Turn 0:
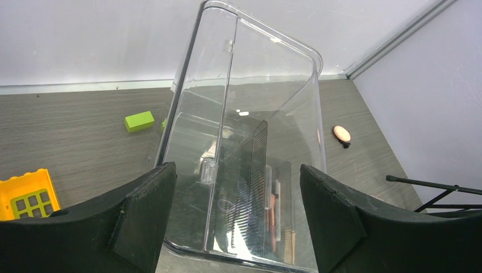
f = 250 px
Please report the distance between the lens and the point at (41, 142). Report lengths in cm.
40.8 cm
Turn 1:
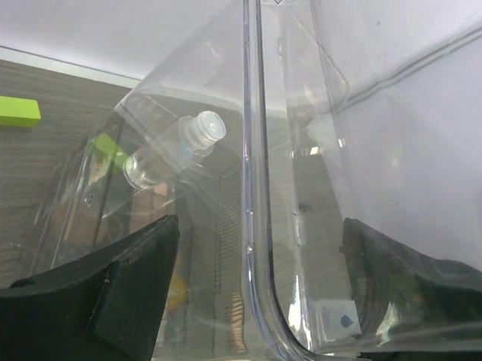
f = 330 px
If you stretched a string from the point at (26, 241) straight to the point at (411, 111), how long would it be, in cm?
90.1 cm
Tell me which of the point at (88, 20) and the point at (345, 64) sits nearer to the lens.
The point at (88, 20)
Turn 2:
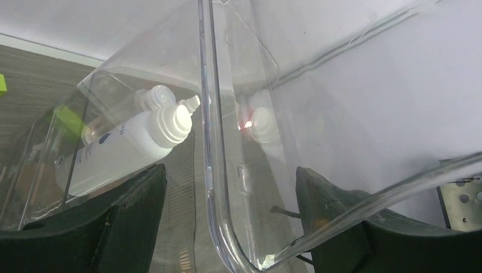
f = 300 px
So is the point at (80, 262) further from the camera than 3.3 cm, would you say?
Yes
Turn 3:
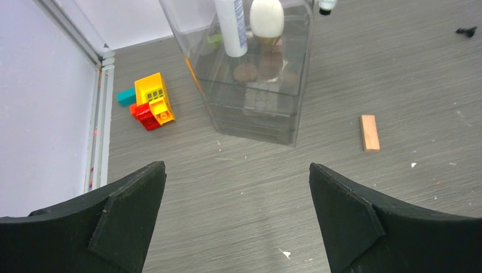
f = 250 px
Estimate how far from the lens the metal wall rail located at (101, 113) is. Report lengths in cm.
60.1 cm
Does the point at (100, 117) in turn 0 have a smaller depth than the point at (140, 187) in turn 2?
No
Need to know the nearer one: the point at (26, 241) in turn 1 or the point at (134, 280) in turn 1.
The point at (134, 280) in turn 1
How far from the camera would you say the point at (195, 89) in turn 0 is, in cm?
19.7 cm
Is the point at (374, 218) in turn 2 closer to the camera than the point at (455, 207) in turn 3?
Yes
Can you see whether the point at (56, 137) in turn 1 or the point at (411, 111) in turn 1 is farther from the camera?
The point at (411, 111) in turn 1
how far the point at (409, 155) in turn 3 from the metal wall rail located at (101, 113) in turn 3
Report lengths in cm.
67.9 cm
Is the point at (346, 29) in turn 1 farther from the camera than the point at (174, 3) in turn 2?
Yes
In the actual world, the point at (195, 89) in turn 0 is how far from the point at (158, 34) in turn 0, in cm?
33.2 cm
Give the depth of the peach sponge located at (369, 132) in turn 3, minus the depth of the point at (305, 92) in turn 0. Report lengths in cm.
15.2 cm
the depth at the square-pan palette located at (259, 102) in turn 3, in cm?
38.9 cm
